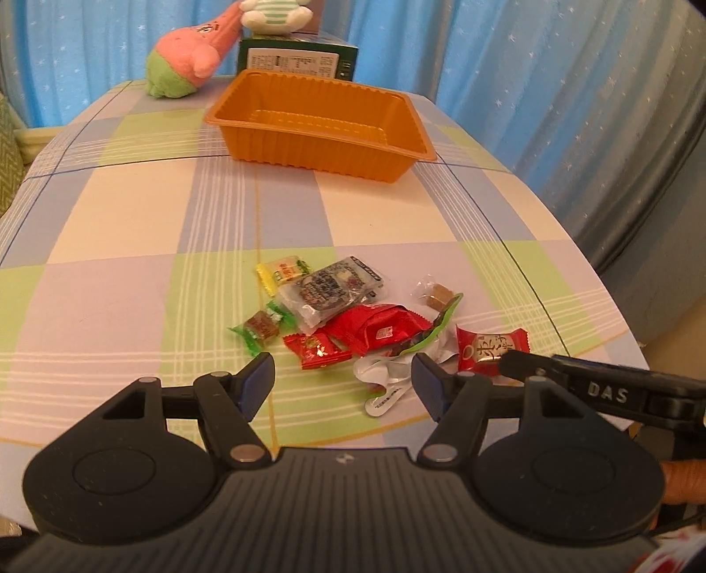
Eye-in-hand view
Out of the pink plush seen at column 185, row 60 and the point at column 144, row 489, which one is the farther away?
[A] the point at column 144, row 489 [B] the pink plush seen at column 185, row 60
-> B
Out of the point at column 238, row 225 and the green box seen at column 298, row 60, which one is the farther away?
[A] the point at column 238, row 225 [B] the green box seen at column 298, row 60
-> B
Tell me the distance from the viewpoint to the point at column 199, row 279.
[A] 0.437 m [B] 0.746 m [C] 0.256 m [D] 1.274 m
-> C
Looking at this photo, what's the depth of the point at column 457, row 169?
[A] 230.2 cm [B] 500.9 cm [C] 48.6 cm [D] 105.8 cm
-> C
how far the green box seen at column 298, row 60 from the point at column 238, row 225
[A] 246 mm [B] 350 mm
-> B
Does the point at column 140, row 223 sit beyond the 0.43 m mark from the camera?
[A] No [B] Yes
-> A
